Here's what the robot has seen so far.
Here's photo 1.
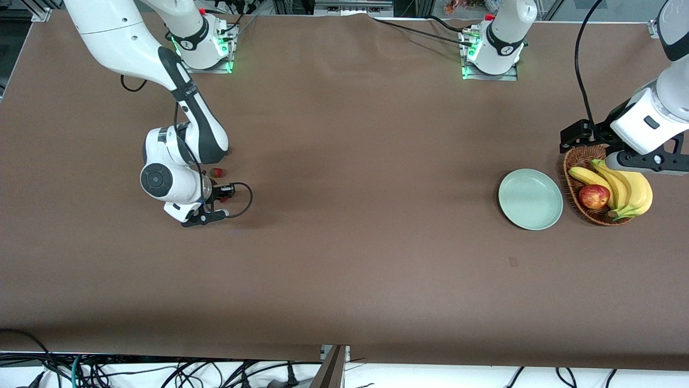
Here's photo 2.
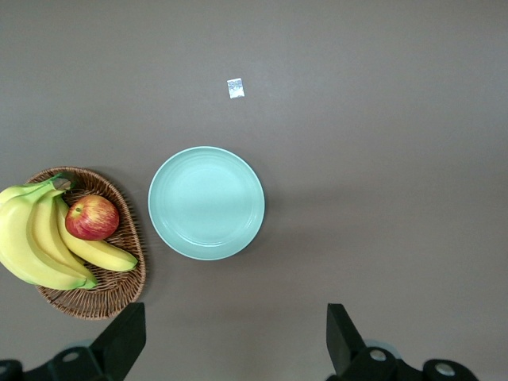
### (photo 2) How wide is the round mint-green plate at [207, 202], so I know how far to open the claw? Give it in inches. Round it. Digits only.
8

